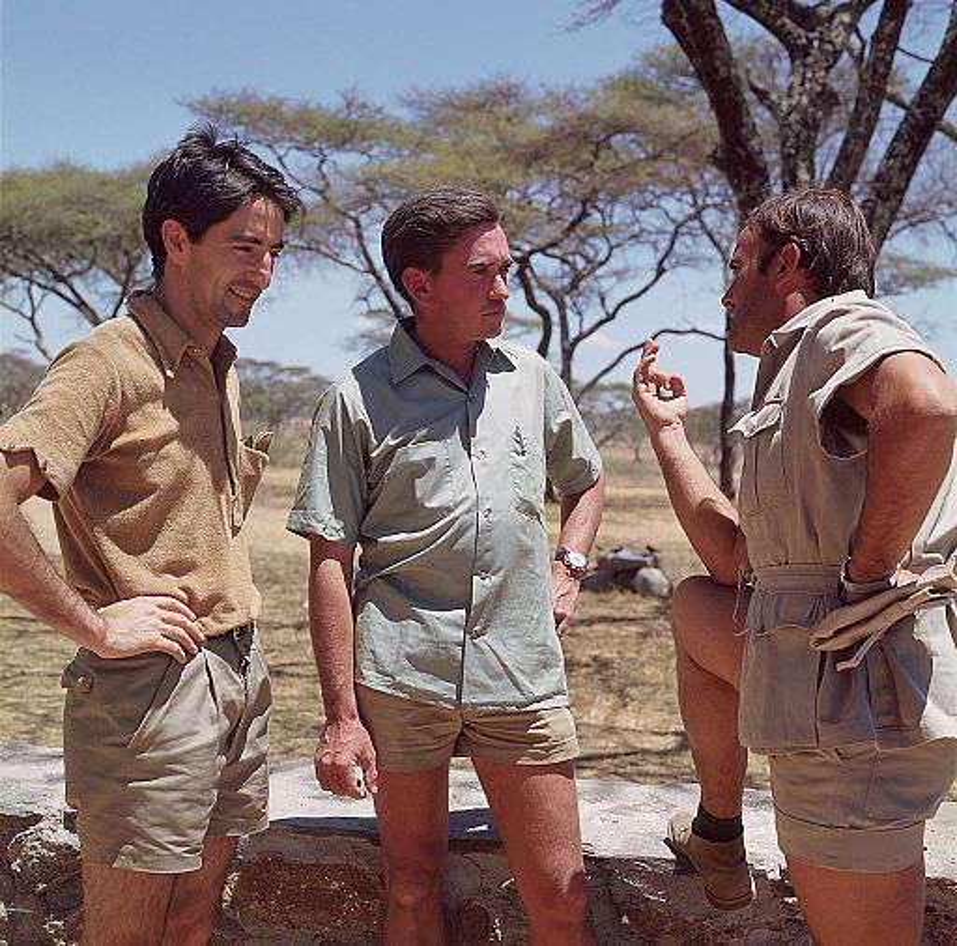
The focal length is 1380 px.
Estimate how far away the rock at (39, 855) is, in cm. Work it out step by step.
Edge pixels: (11, 872), (77, 839)
Actual span ~ 14.7 cm
Span in the image = sqrt((77 - 11)**2 + (872 - 839)**2) = 74 px
Depth = focal length * actual span / span in the image = 1380 * 14.7 / 74 = 274.1 cm
